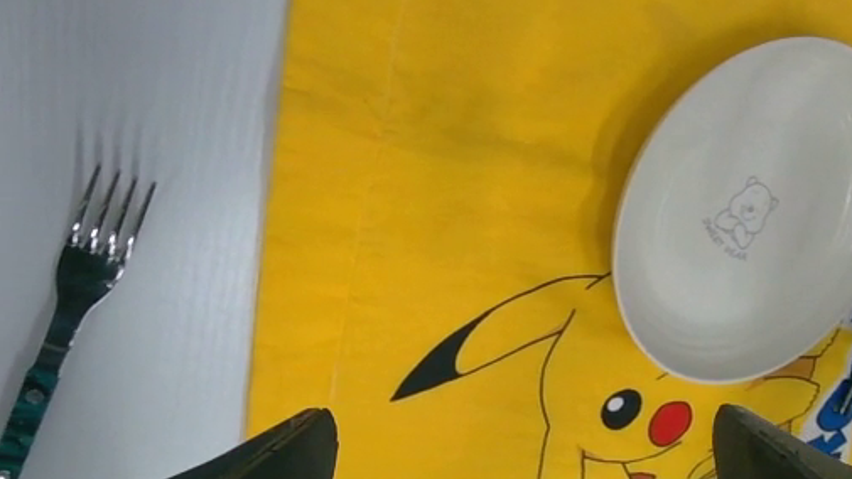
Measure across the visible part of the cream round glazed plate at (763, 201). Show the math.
True span ≈ 19.8 cm
Edges: (671, 373), (847, 46)
Apparent span = √((847 − 671)² + (373 − 46)²) = 371 px
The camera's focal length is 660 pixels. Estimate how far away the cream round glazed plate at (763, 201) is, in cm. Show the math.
Distance from the camera = focal length × true span / apparent span = 660 × 19.8 / 371 = 35.2 cm
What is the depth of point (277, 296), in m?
0.31
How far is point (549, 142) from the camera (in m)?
0.33
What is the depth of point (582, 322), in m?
0.38
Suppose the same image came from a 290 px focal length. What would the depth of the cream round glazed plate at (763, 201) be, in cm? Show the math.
Distance from the camera = focal length × true span / apparent span = 290 × 19.8 / 371 = 15.5 cm
